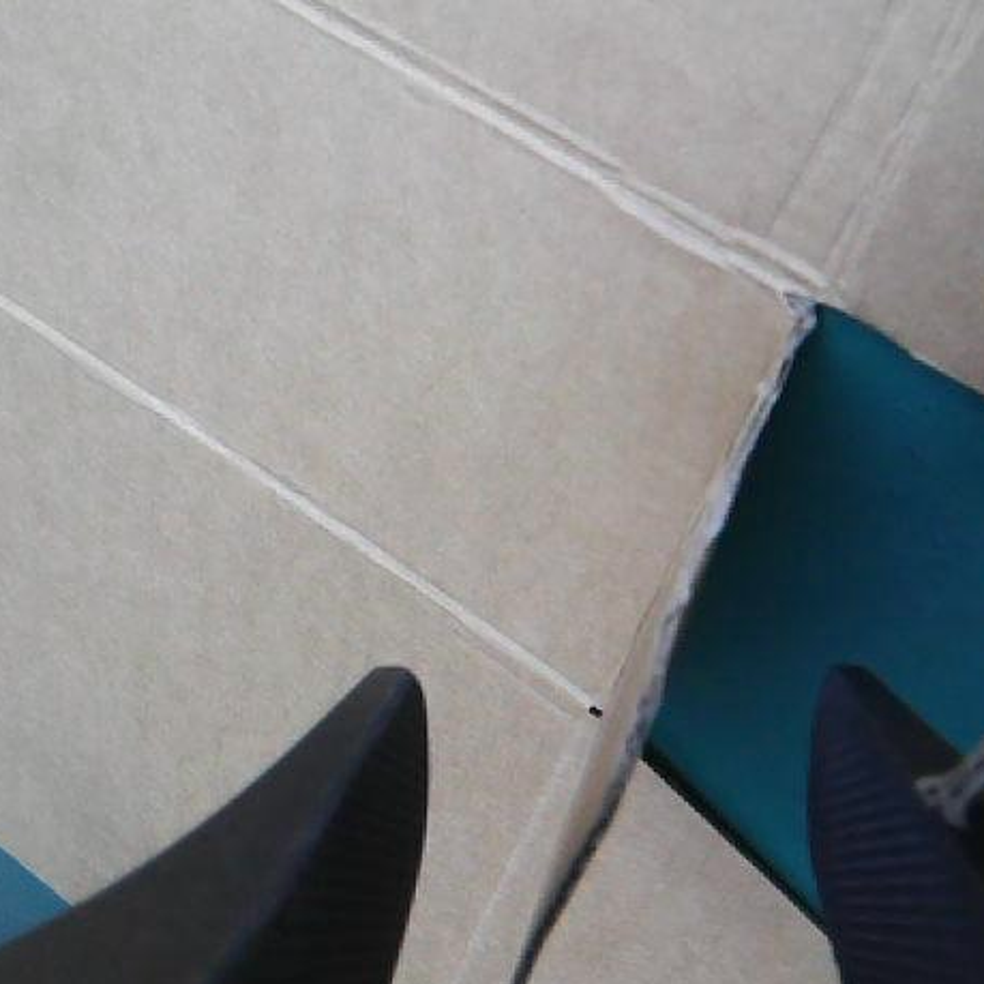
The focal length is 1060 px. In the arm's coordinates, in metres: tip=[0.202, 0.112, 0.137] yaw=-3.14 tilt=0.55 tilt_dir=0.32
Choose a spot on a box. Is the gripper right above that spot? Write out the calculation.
Box: at (346, 344)
Spot straight below the gripper: (805, 506)
Offset right in the image ≈ -0.092 m
Offset up in the image ≈ 0.007 m
Image right, in the arm's axes = (cos(yaw), sin(yaw)) = (cos(-3.14), sin(-3.14)) = (-1.000, -0.002)
Image up, in the arm's axes = (-sin(yaw), cos(yaw)) = (0.002, -1.000)
Move = offset right * image right + offset up * image up = -0.092 * (-1.000, -0.002) + 0.007 * (0.002, -1.000) = (0.092, -0.007) m
New position = tip + move = (0.202, 0.112) + (0.092, -0.007) = (0.294, 0.105) m
Length of the move = sqrt(0.092^2 + (-0.007)^2) = 0.092 m
Lined up (within 0.02 m)? 0.092 >= 0.02, so no
